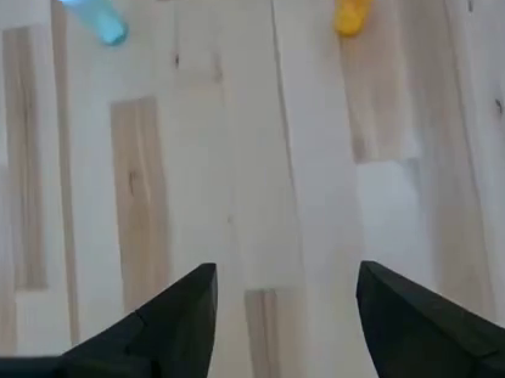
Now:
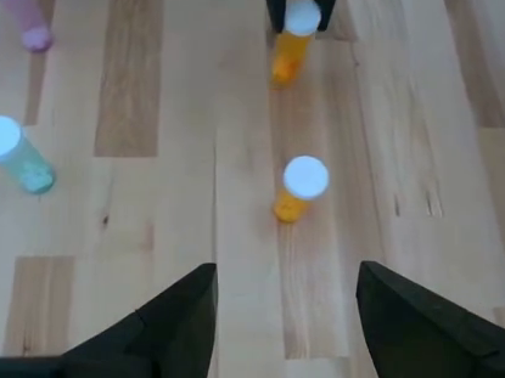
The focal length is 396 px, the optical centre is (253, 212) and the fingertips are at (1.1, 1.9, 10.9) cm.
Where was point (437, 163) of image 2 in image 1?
out of view
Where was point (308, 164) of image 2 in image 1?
out of view
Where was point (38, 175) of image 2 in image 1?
[112, 26]
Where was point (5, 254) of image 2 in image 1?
[100, 101]
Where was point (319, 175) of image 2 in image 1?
out of view
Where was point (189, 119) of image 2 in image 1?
out of view
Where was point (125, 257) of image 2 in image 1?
[200, 90]
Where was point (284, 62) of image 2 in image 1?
out of view
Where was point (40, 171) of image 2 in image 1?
[113, 22]
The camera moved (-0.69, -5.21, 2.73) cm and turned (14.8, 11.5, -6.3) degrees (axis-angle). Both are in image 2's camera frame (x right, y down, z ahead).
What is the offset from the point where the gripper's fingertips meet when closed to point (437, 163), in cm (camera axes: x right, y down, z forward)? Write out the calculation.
Match in image 1: out of view, so can't triangulate
Depth by eye ≈ 31.7 cm
Right of the camera = (x − centre x) × depth / focal length = (437 − 253) × 31.7 / 396 = 14.7 cm
Down from the camera = (y − centre y) × depth / focal length = (163 − 212) × 31.7 / 396 = -3.9 cm
Offset = (right, down, depth) − fingertips = (14.7, -3.9, 31.7) − (1.1, 1.9, 10.9) = (13.6, -5.8, 20.8) cm
Between the fingers? no
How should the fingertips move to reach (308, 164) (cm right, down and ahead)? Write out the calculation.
Match in image 1: out of view, so can't triangulate
Depth by eye ≈ 23.7 cm
Right of the camera = (x − centre x) × depth / focal length = (308 − 253) × 23.7 / 396 = 3.3 cm
Down from the camera = (y − centre y) × depth / focal length = (164 − 212) × 23.7 / 396 = -2.9 cm
Offset = (right, down, depth) − fingertips = (3.3, -2.9, 23.7) − (1.1, 1.9, 10.9) = (2.2, -4.8, 12.8) cm
Between the fingers? no
